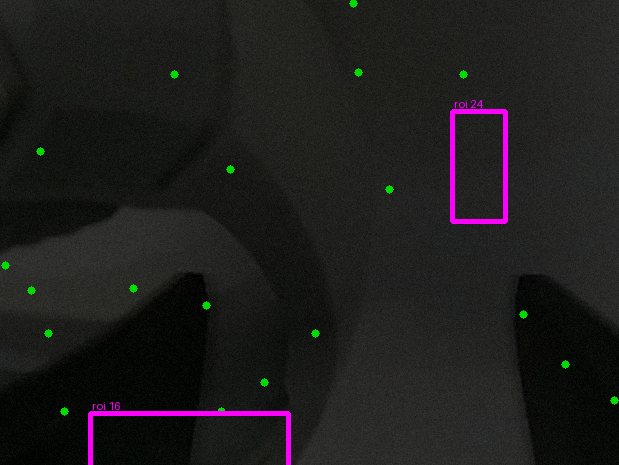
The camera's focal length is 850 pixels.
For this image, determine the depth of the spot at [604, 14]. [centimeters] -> 14.6 centimeters
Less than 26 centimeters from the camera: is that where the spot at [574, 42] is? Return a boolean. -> true
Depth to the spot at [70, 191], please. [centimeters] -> 10.9 centimeters
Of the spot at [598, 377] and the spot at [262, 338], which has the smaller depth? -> the spot at [598, 377]
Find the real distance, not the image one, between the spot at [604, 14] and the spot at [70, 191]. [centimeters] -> 9.7 centimeters
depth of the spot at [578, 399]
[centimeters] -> 10.1 centimeters
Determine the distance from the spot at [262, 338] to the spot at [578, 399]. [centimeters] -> 8.6 centimeters
